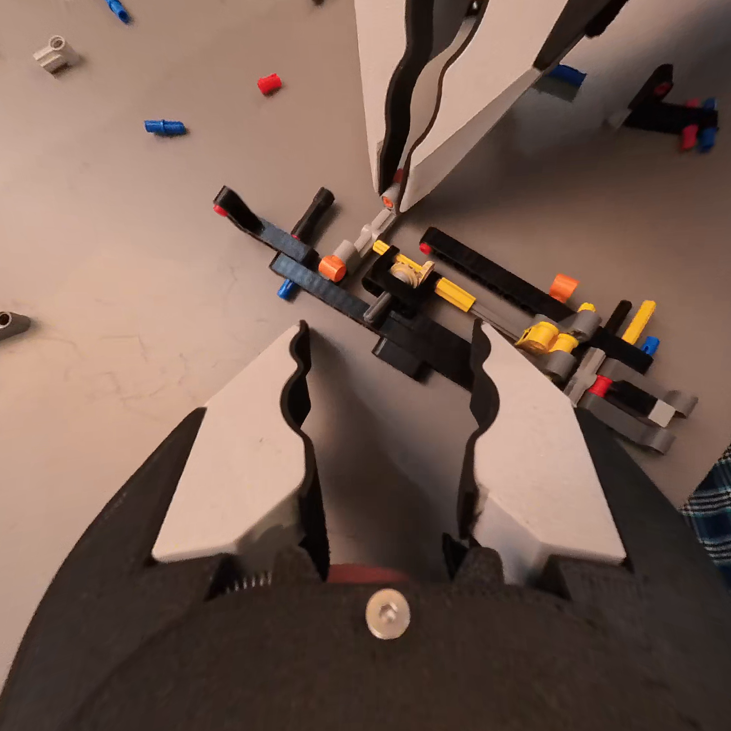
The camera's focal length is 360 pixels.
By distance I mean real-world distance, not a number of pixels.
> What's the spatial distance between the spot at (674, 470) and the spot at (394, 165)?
16.5 cm
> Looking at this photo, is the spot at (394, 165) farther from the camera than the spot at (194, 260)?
no
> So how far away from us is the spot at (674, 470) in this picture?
13.6 cm
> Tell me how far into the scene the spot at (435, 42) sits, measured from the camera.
13.2 cm
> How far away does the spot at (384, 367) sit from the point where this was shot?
15.1 cm
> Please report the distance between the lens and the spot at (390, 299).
14.3 cm
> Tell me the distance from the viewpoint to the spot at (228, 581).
6.3 cm
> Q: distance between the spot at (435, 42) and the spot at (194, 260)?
12.9 cm
